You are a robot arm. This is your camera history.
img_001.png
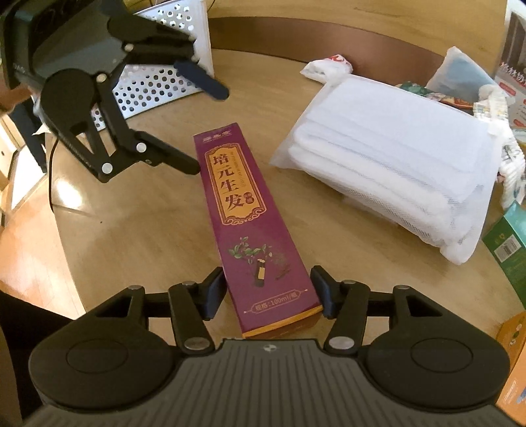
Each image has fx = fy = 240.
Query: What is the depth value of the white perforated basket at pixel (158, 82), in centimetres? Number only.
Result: 31.1
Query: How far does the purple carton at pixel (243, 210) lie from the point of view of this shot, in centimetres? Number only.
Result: 13.5
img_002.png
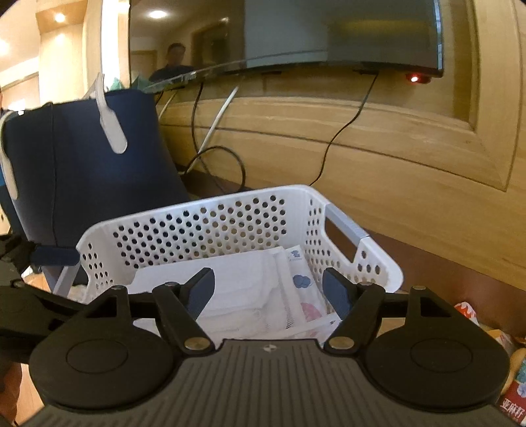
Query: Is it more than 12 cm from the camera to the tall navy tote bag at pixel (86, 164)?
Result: Yep
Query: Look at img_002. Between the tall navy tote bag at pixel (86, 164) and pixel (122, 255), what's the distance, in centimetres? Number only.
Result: 13.2
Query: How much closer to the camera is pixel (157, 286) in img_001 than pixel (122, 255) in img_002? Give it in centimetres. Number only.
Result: 11.6
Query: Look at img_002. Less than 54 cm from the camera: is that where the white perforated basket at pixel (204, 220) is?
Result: Yep
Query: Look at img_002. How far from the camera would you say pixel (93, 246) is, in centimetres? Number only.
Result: 24.4
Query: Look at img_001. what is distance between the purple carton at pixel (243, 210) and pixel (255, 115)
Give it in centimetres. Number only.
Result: 20.2
